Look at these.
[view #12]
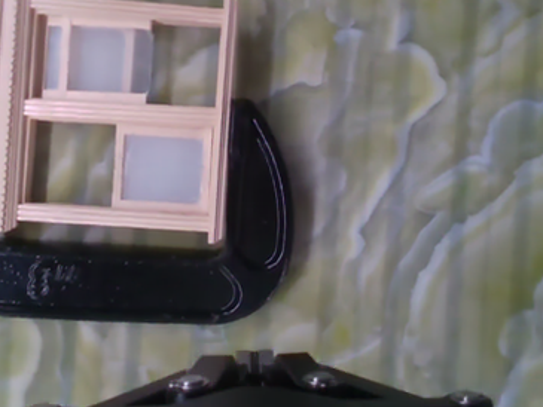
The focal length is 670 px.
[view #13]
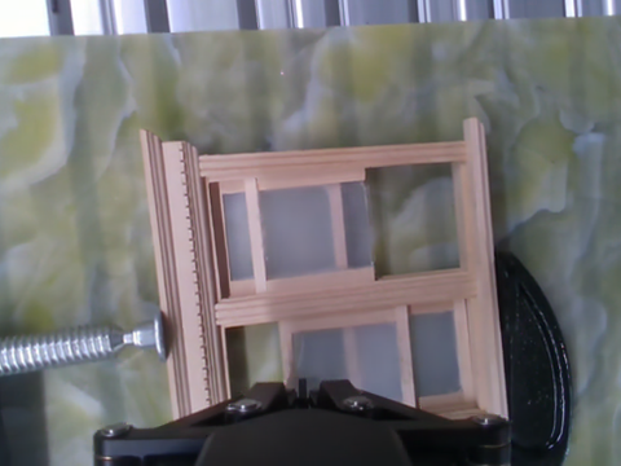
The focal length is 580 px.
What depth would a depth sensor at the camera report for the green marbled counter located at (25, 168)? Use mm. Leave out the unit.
250
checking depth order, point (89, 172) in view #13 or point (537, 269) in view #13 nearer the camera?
point (89, 172) in view #13
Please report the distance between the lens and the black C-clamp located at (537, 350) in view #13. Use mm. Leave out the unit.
275
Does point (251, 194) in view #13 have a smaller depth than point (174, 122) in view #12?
yes
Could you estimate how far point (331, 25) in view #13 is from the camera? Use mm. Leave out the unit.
270
